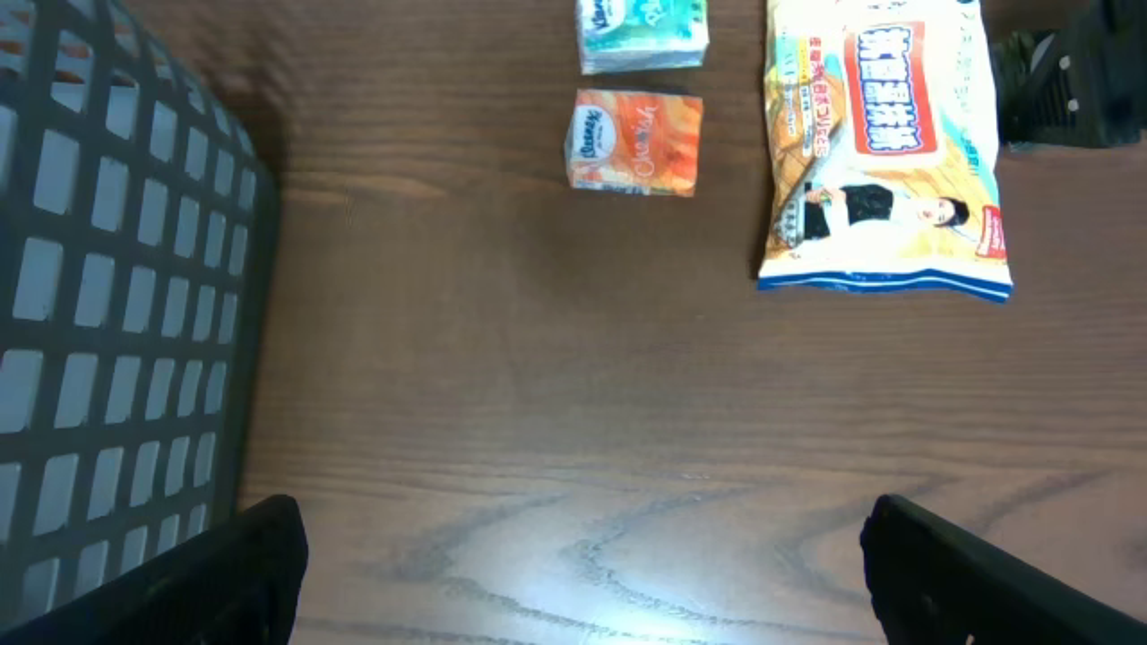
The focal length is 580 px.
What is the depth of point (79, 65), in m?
0.19
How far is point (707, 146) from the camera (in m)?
0.35
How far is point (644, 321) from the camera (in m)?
0.34
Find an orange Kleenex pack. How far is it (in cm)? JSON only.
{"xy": [635, 128], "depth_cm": 32.5}
